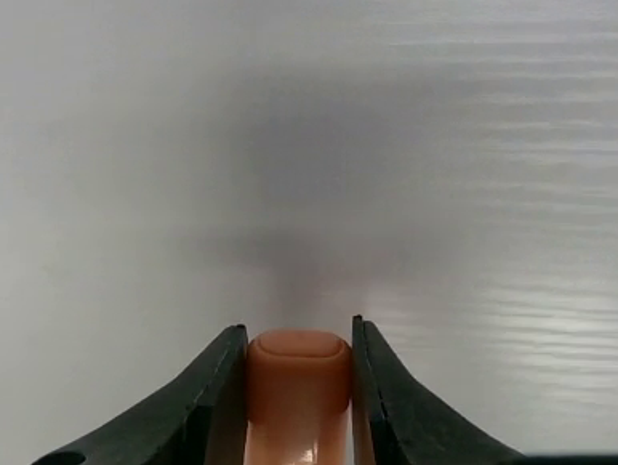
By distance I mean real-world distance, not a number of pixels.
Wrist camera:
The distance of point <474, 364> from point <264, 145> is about 8.4 centimetres.
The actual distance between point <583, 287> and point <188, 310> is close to 11.1 centimetres.
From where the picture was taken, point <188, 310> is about 18.7 centimetres away.
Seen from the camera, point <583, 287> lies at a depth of 16.4 centimetres.
